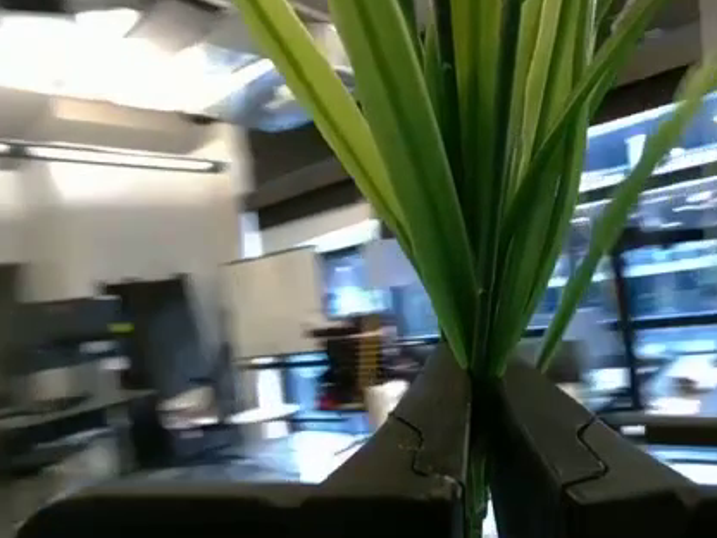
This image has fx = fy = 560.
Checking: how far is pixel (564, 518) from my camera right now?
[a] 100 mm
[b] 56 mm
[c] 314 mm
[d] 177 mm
b
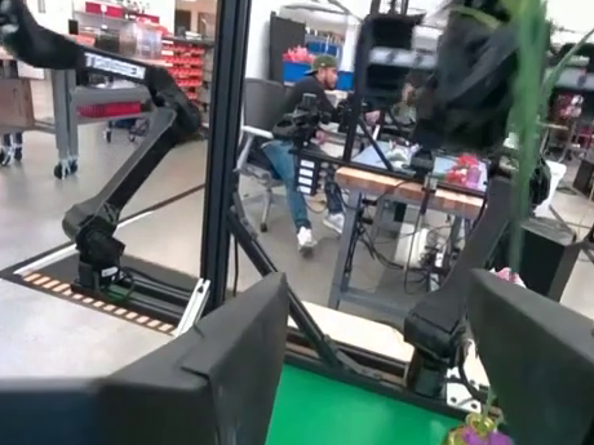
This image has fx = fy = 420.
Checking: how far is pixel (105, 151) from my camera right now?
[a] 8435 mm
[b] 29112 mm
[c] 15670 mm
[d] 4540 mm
d
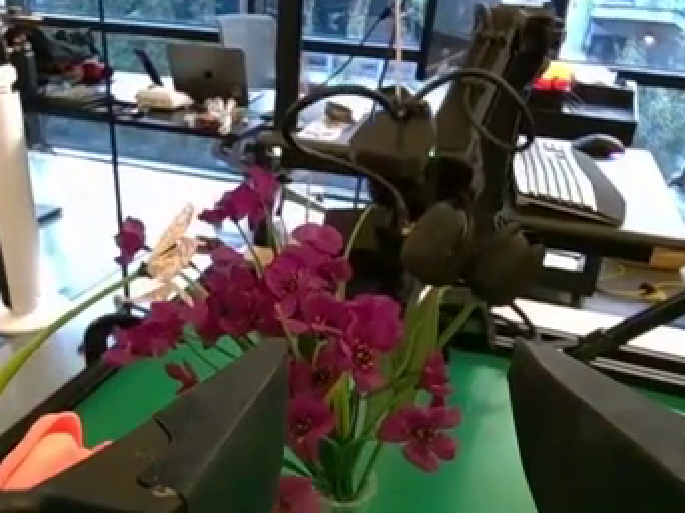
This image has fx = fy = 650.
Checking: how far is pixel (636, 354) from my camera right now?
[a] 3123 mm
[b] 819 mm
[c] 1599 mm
b
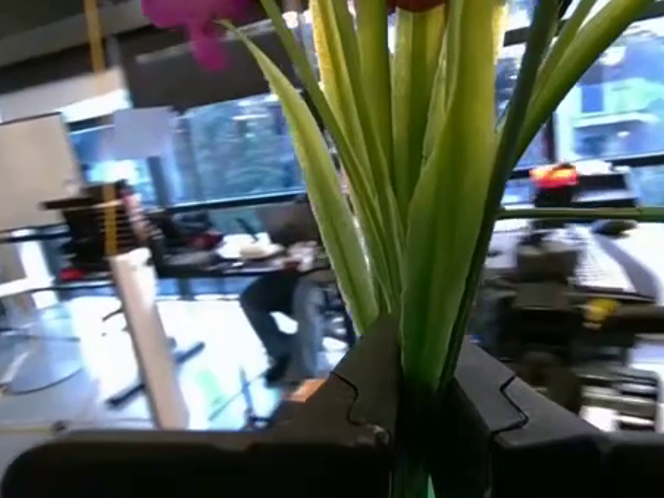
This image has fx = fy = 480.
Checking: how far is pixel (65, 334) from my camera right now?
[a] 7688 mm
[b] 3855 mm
b
